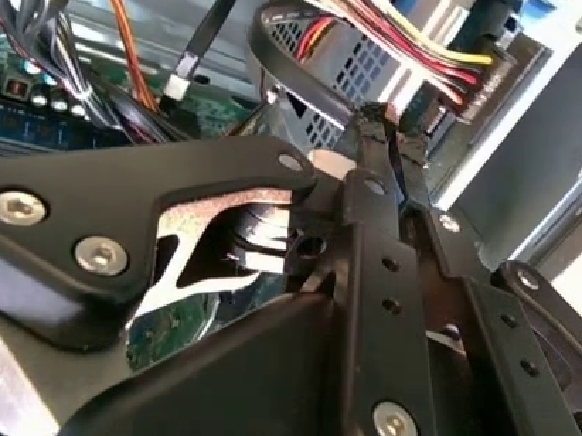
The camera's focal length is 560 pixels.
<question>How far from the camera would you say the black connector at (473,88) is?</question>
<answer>169 millimeters from the camera.</answer>
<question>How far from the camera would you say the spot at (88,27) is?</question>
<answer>282 millimeters from the camera.</answer>
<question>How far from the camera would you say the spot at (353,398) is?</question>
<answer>65 millimeters from the camera.</answer>
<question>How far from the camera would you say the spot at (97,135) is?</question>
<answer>298 millimeters from the camera.</answer>
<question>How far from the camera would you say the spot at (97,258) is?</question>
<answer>73 millimeters from the camera.</answer>
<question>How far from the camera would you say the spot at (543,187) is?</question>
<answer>224 millimeters from the camera.</answer>
